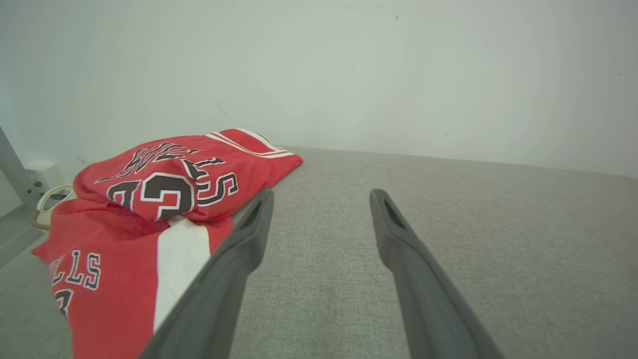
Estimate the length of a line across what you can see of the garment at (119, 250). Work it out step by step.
Real size ≈ 25.0 cm
Edge pixels: (64, 316), (221, 131)
Apparent size = √((221 - 64)² + (316 - 131)²) = 243 px
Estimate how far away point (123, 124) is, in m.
0.619
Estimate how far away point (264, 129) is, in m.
0.613
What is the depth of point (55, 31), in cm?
52.6
